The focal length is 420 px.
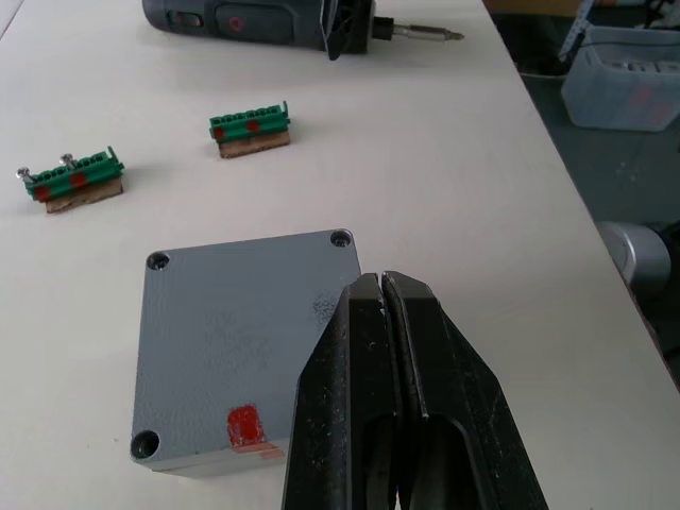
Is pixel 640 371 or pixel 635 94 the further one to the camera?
pixel 635 94

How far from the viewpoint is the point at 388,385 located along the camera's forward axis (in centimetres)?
6.1

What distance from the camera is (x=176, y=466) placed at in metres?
0.12

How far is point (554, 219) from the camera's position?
23.4 cm

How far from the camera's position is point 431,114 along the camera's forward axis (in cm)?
27.9

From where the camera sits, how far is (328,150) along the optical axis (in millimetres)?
261

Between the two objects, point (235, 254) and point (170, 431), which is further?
point (235, 254)

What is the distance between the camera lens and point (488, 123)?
0.903ft

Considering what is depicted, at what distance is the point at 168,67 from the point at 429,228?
0.745ft

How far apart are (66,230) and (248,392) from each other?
0.553ft

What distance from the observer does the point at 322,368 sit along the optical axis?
0.07 meters

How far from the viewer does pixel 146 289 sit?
0.470 ft

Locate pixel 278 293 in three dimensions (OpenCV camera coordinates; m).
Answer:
(-0.022, 0.014, 0.146)

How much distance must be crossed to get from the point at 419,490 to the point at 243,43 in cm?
33.5

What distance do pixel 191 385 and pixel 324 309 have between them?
0.05 m

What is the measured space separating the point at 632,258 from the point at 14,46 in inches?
20.42

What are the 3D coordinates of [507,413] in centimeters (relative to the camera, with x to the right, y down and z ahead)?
(2.4, 2.3, 6.1)

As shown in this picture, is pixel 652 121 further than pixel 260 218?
Yes

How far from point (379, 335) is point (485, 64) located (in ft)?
0.99

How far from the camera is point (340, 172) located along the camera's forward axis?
0.25 m

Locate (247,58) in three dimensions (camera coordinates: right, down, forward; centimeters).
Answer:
(-7.0, -14.5, 30.9)

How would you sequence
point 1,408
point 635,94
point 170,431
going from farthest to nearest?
point 635,94 > point 1,408 > point 170,431

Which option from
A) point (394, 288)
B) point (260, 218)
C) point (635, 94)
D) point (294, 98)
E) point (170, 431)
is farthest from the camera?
point (635, 94)
